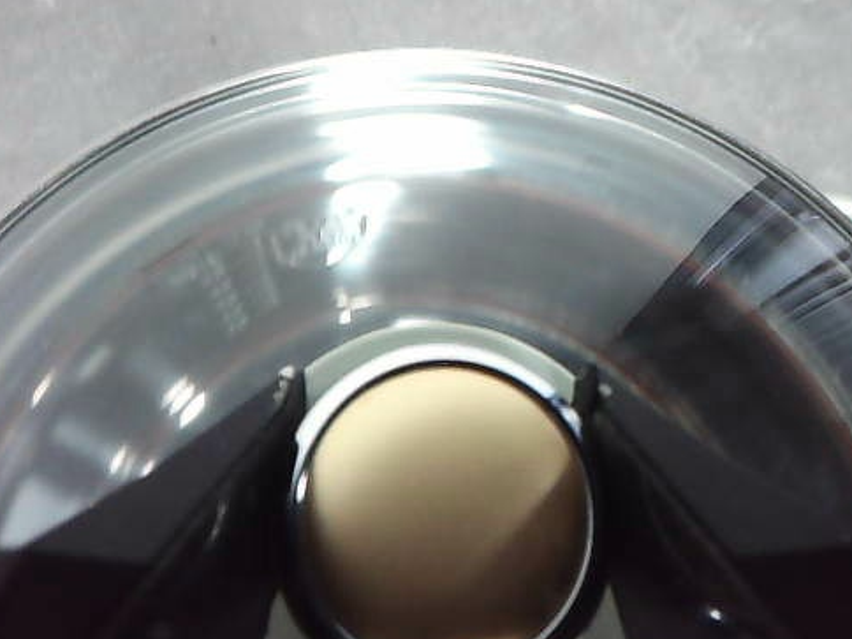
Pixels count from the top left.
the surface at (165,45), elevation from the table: 0.0 cm
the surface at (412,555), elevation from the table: 19.5 cm
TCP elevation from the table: 17.3 cm
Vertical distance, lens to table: 30.3 cm
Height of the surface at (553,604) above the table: 19.4 cm
